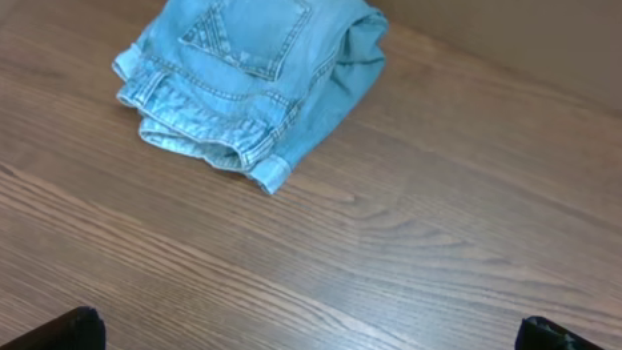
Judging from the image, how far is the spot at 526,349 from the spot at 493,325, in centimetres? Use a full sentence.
The straight-line distance between the spot at 526,349 and the spot at 493,325 is 40.2 centimetres.

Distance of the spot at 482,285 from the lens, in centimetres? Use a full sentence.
The camera is separated from the spot at 482,285 by 46.2 centimetres.

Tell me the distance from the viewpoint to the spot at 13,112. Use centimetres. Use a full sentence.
Looking through the camera, the spot at 13,112 is about 48.0 centimetres away.

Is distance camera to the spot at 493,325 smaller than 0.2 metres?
no

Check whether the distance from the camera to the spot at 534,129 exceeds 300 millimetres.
yes

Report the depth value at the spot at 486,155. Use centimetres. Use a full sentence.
In camera coordinates, the spot at 486,155 has a depth of 52.1 centimetres.

